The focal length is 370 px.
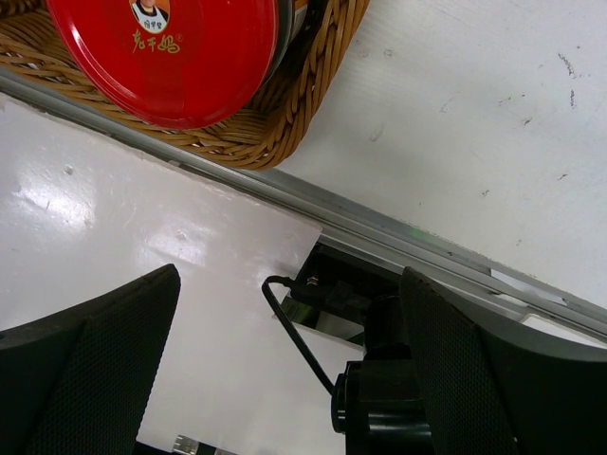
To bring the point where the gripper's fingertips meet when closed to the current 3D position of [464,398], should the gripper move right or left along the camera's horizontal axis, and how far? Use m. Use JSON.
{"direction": "right", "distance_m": 0.045}

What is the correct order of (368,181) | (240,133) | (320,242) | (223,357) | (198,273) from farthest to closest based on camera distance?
(223,357) → (198,273) → (320,242) → (368,181) → (240,133)

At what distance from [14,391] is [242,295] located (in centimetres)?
31.0

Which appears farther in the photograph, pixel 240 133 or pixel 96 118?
pixel 96 118

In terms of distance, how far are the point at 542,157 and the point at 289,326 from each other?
0.220 m

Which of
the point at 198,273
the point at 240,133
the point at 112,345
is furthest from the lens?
the point at 198,273

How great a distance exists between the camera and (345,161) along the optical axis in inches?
10.76

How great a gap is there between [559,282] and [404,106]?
0.205m

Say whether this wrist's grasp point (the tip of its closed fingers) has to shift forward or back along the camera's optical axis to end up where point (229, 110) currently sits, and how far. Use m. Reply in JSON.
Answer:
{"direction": "back", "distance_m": 0.037}

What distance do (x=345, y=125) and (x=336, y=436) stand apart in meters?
0.461

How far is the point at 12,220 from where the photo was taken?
0.360 metres

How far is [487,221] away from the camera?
28.5cm

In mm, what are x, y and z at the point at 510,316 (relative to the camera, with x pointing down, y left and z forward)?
(78, -194, 345)

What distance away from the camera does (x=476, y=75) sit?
22.4 cm

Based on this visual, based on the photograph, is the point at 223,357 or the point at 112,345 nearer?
the point at 112,345

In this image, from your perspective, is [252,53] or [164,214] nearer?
[252,53]

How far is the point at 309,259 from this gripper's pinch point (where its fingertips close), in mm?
184

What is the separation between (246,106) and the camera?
248 mm

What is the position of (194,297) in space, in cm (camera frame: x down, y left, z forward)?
(6.7, 11.4, 38.9)

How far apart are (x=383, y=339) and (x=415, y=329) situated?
178 millimetres

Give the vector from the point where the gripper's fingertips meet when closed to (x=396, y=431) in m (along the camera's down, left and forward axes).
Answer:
(0.104, -0.063, 0.075)

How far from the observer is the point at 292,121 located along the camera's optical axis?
19.7 centimetres

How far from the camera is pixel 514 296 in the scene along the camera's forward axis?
347 mm

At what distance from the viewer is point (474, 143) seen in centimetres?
25.0

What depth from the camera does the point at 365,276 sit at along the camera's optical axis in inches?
13.10

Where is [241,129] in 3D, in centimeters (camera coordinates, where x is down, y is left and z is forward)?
(-6.3, 3.8, 22.5)

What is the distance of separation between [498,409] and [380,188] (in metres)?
0.222
